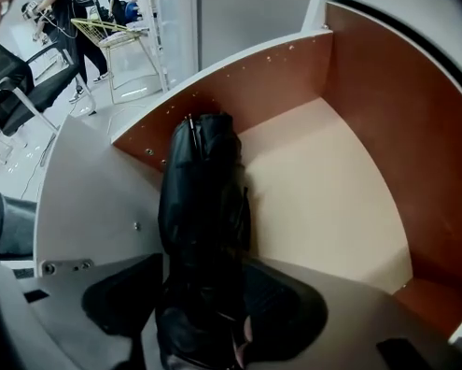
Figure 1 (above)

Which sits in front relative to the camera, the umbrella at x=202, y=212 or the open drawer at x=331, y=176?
the umbrella
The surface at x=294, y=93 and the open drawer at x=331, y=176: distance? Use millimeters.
Looks like 106mm.
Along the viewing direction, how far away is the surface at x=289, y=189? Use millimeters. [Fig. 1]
It's about 153mm away.
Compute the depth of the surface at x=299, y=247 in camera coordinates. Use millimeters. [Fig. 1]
About 134mm from the camera.
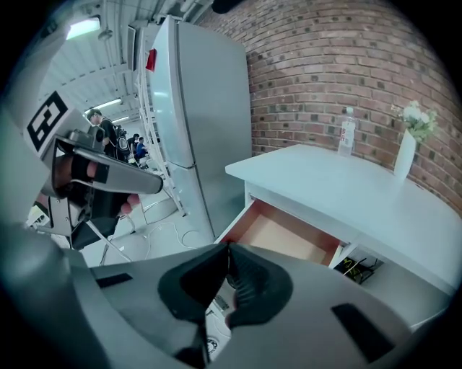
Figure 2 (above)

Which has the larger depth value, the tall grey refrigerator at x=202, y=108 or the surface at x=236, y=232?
The tall grey refrigerator at x=202, y=108 is further.
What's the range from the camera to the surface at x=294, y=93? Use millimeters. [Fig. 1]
153mm or so.
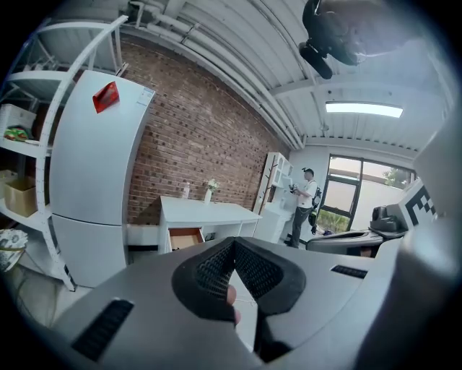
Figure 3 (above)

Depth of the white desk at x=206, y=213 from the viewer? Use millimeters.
1078mm, roughly.
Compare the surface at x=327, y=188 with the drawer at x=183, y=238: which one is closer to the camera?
The drawer at x=183, y=238 is in front.
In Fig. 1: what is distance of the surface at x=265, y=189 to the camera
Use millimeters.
I'd say 158mm.
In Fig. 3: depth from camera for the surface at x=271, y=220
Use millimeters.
It's about 1873mm away.
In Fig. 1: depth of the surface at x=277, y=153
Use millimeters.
It's 166mm away.
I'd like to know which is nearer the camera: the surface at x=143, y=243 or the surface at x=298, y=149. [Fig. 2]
The surface at x=298, y=149 is in front.
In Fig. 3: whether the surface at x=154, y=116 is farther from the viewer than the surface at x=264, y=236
no
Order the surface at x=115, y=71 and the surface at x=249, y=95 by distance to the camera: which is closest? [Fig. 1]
Closer: the surface at x=249, y=95
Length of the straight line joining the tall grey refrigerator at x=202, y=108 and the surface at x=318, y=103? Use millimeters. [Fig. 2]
That's roughly 617mm.
